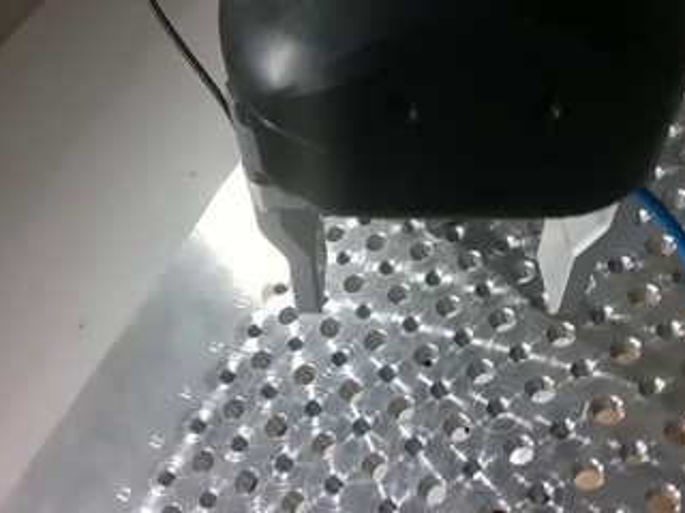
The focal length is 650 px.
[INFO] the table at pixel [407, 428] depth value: 8 in.
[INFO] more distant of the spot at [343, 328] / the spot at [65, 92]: The spot at [65, 92].
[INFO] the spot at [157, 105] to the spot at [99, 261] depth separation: 11 in.
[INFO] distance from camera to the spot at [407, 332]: 9 in.
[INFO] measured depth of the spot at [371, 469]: 8 in.
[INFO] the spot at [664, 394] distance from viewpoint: 7 in.
